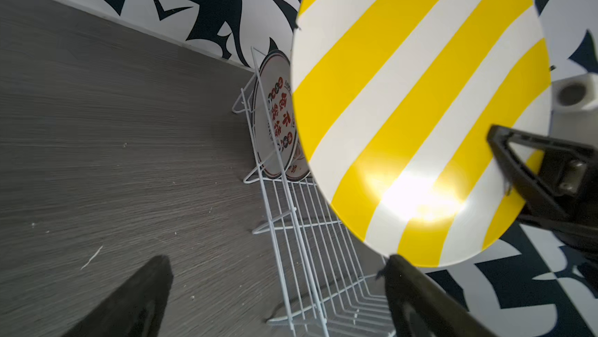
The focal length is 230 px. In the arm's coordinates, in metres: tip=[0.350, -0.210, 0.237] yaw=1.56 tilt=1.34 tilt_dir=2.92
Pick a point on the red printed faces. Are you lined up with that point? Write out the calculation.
Red printed faces: pixel (275, 117)
Spot straight below the gripper: (110, 335)
Error right in the picture ≈ 0.112 m
Error up in the picture ≈ 0.280 m
Picture right, in the arm's axes = (cos(yaw), sin(yaw)) = (cos(1.56), sin(1.56)) = (0.011, 1.000)
Picture up, in the arm's axes = (-sin(yaw), cos(yaw)) = (-1.000, 0.011)
Move = error right × picture right + error up × picture up = 0.112 × (0.011, 1.000) + 0.280 × (-1.000, 0.011) = (-0.279, 0.115) m
Goal = tip + move = (0.350, -0.210) + (-0.279, 0.115) = (0.071, -0.095) m
Distance to move = √((-0.279)² + 0.115²) = 0.302 m
Lined up (within 0.02 m)? 0.302 ≥ 0.02, so no
